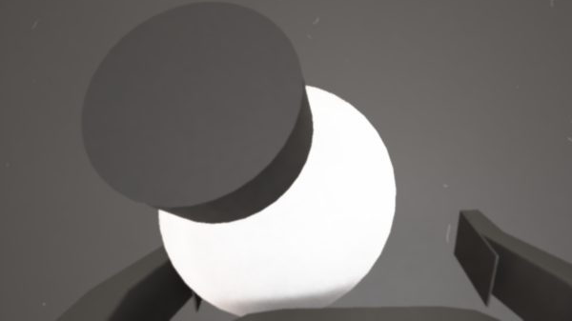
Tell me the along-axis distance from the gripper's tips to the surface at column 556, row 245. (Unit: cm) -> Roughly 3.2 cm.
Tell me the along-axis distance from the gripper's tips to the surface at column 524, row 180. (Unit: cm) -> Roughly 5.6 cm.
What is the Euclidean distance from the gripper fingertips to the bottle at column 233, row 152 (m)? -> 0.111 m from the fingertips.
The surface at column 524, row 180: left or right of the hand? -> The surface at column 524, row 180? right.
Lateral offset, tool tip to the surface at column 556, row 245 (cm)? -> It's 11.8 cm to the right.
